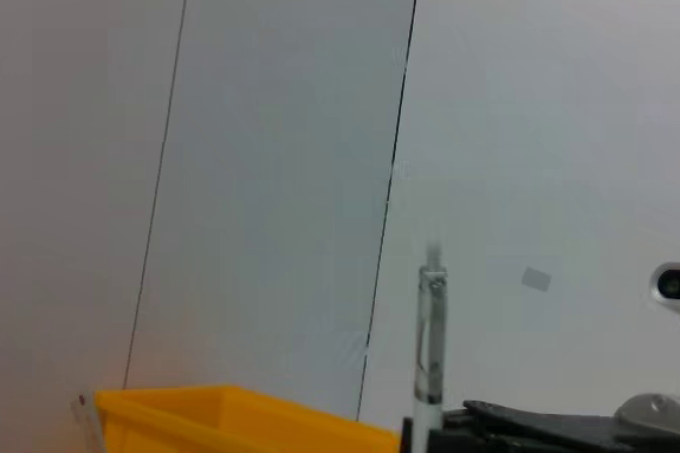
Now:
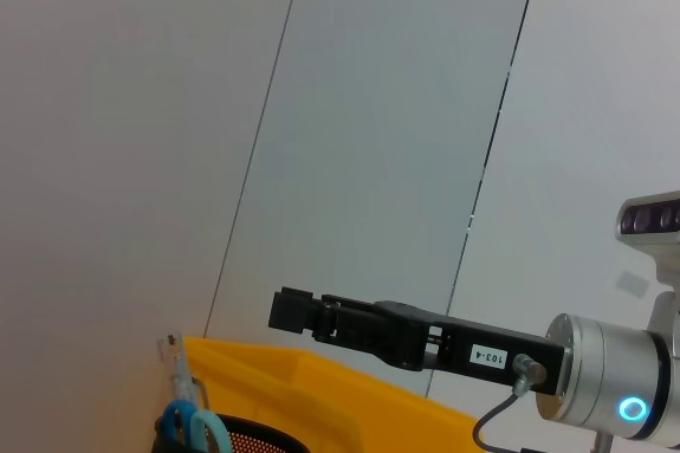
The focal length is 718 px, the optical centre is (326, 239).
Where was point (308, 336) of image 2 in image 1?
[231, 371]
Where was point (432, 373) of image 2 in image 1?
[361, 391]
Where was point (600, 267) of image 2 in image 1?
[506, 267]
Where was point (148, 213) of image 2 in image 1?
[49, 273]
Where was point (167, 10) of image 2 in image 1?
[46, 70]
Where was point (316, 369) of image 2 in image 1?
[242, 404]
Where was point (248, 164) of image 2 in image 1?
[150, 211]
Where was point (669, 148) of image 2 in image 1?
[555, 148]
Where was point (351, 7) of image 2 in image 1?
[237, 46]
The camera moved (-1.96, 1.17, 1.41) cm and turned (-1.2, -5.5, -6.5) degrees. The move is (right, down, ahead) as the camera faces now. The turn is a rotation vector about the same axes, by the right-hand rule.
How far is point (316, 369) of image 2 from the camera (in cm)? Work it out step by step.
Same point in image 1: (242, 404)
Lens distortion: small
With the camera's turn undone = (242, 404) rotated by (1.2, 5.5, 6.5) degrees = (294, 381)
Parallax in x = 294 - 316 = -22 px
Pixels from centre = 294 - 326 = -32 px
Depth = (focal length × move right - pixels from centre × move ahead) / parallax = (718 × (-1.96) - (-32) × 1.41) / (-22) = (-1407.28 - (-45.12)) / (-22) = -1362.16 / (-22) = 61.9 cm
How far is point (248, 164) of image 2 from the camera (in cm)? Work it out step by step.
Same point in image 1: (150, 211)
Lens distortion: small
With the camera's turn undone = (150, 211) rotated by (1.2, 5.5, 6.5) degrees = (226, 181)
Parallax in x = 226 - 248 = -22 px
Pixels from centre = 226 - 326 = -100 px
Depth = (focal length × move right - pixels from centre × move ahead) / parallax = (718 × (-1.96) - (-100) × 1.41) / (-22) = (-1407.28 - (-141)) / (-22) = -1266.28 / (-22) = 57.6 cm
